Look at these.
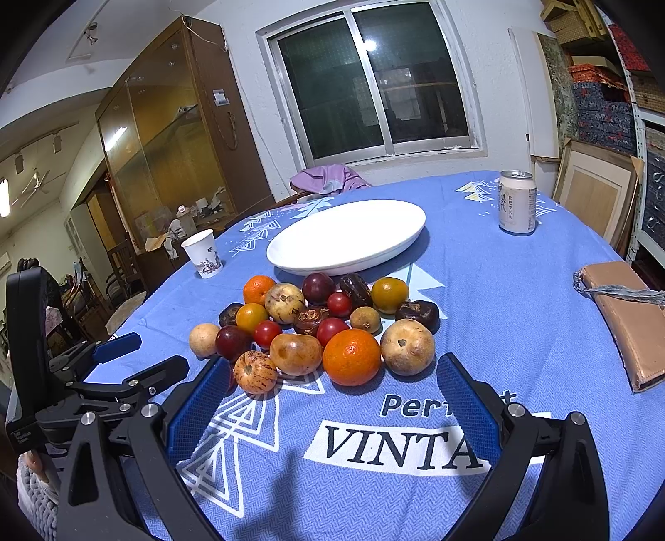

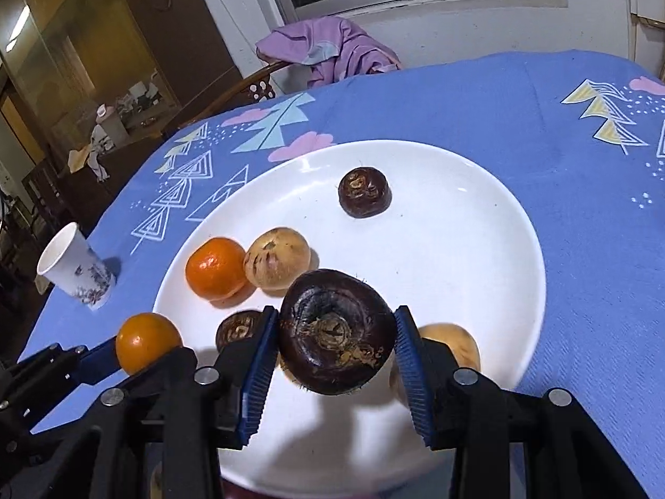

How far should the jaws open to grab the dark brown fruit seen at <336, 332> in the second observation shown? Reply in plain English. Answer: Roughly 0.041 m.
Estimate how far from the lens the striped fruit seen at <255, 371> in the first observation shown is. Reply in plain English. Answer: It's roughly 0.195 m from the lens.
